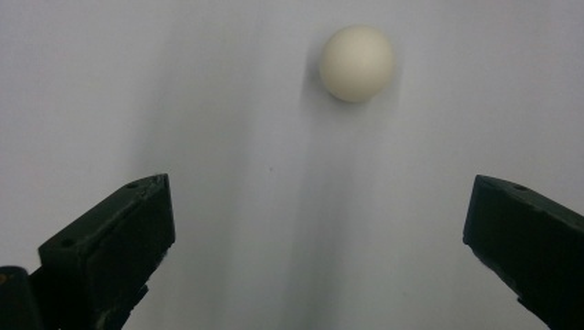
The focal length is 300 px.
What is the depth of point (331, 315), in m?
0.18
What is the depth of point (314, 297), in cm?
18.0
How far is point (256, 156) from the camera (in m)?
0.19
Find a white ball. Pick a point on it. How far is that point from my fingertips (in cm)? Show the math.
Where the fingertips would meet: at (317, 184), depth: about 11.4 cm
White ball: at (357, 54), depth: about 15.0 cm
Ahead = object depth - fingertip depth = 15.0 - 11.4 = 3.6 cm
Right of the fingertips: about 2.3 cm
Down from the fingertips: about -6.3 cm
Total distance = sqrt(ahead^2 + right^2 + down^2) = sqrt(3.6^2 + 2.3^2 + (-6.3)^2) = 7.6 cm
